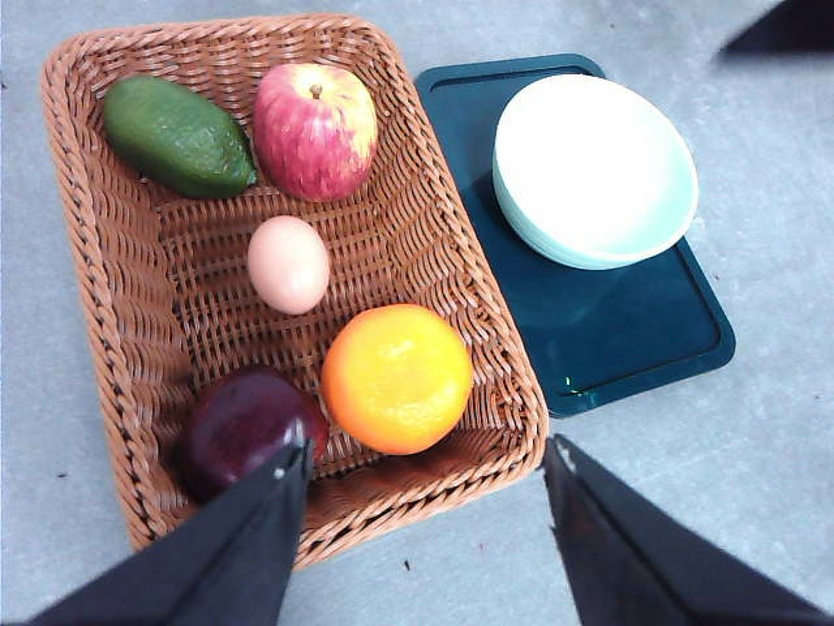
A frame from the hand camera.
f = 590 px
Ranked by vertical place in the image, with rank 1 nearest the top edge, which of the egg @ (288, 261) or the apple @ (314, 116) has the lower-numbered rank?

the apple

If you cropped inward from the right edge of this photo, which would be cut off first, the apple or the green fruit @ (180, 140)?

the apple

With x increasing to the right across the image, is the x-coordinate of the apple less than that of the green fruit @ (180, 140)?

no

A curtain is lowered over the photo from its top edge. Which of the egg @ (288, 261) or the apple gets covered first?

the apple

